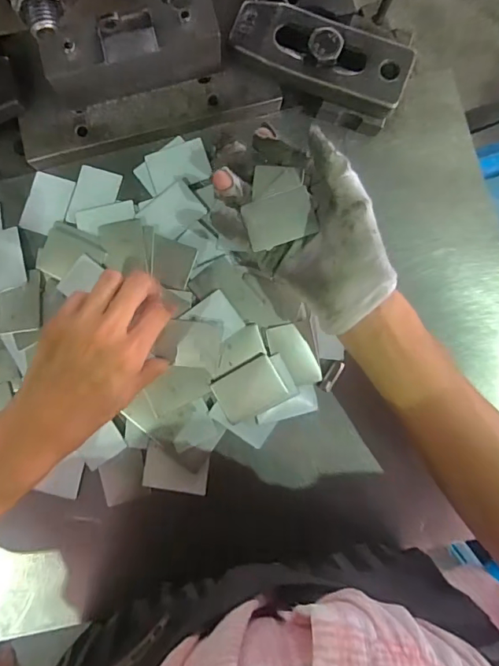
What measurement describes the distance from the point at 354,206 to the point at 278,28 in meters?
0.151

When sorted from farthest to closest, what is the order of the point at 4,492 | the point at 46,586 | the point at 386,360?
the point at 46,586 → the point at 386,360 → the point at 4,492

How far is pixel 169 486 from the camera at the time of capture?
1.195 ft

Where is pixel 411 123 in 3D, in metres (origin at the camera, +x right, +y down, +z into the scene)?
(0.127, -0.169, 0.366)

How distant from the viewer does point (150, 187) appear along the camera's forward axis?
1.162 ft

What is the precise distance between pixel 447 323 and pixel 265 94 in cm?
22.8

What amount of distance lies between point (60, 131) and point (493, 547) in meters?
0.402

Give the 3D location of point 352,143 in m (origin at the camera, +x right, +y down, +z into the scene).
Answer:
(0.081, -0.152, 0.363)

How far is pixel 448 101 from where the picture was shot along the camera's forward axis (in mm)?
366

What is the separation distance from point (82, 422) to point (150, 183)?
189 millimetres

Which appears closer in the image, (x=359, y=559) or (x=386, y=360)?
(x=386, y=360)

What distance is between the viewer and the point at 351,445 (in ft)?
1.231

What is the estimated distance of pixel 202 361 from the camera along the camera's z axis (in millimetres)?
354

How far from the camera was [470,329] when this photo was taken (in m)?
0.382

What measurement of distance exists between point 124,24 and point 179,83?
0.061m

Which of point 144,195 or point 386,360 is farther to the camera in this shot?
point 144,195

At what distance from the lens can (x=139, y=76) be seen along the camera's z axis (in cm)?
31.7

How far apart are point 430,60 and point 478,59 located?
0.115 meters

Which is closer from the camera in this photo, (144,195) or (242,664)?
(242,664)

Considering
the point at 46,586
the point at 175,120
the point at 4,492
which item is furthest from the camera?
the point at 46,586

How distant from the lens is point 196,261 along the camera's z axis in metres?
0.355

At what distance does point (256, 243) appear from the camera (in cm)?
32.8

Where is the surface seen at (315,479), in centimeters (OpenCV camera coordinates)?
(4.6, 10.5, 37.4)
